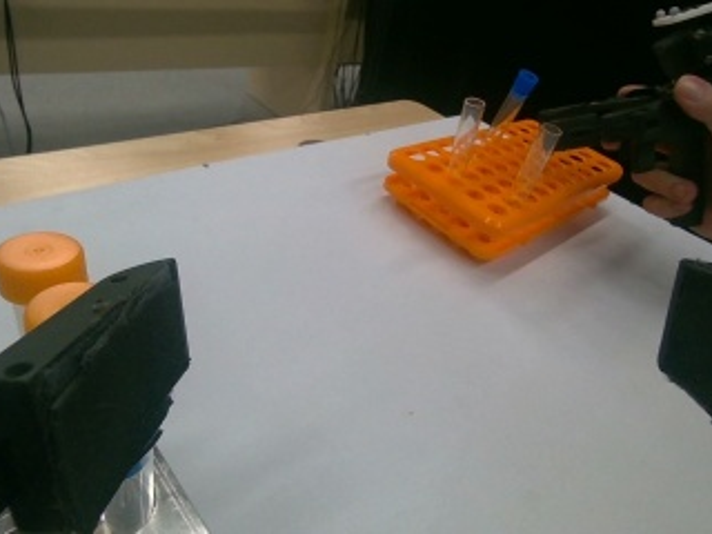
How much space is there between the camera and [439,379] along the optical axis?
28.9cm

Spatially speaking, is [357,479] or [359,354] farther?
[359,354]

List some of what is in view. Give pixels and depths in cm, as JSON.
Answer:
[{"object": "orange caps", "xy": [38, 265], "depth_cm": 12.6}]

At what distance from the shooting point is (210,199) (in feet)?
1.284

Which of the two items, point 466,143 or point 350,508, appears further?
point 466,143

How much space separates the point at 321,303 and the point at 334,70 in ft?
5.569

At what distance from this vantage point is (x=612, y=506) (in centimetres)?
24.4

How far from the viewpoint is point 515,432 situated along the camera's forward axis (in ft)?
0.881

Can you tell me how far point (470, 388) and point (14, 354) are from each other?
26.0 cm

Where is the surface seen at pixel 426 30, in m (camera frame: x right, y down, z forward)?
(0.205, -0.691, 1.397)

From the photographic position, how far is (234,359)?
0.273 metres

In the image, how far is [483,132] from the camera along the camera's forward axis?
488 millimetres

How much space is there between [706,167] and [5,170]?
0.556 meters

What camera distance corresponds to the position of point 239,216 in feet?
1.246

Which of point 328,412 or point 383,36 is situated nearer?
point 328,412

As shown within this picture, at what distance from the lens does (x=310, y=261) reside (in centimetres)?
35.4

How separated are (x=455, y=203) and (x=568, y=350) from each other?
5.37 inches

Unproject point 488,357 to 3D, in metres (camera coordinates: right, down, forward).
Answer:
(0.086, 0.058, 0.311)
